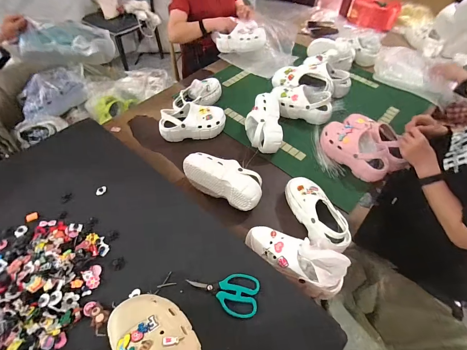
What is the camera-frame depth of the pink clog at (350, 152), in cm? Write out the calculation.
Opposite edges: (325, 125), (388, 171)
Actual span parallel to the image plane ~ 27.3 cm
Apparent span = sqrt((388 - 325)**2 + (171 - 125)**2) = 78 px
Focal length ~ 250 px
Distance = focal length * actual span / apparent span = 250 * 27.3 / 78 = 87.5 cm
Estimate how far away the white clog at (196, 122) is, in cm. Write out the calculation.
Opposite edges: (158, 124), (226, 118)
Actual span parallel to the image plane ~ 25.9 cm
Apparent span = sqrt((226 - 158)**2 + (124 - 118)**2) = 68 px
Distance = focal length * actual span / apparent span = 250 * 25.9 / 68 = 95.2 cm
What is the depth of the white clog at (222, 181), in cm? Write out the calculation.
Opposite edges: (183, 160), (261, 197)
Actual span parallel to the image plane ~ 26.9 cm
Apparent span = sqrt((261 - 183)**2 + (197 - 160)**2) = 86 px
Distance = focal length * actual span / apparent span = 250 * 26.9 / 86 = 78.2 cm
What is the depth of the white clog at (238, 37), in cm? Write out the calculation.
Opposite edges: (211, 37), (266, 35)
Actual span parallel to the image plane ~ 28.4 cm
Apparent span = sqrt((266 - 211)**2 + (37 - 35)**2) = 55 px
Distance = focal length * actual span / apparent span = 250 * 28.4 / 55 = 129.1 cm
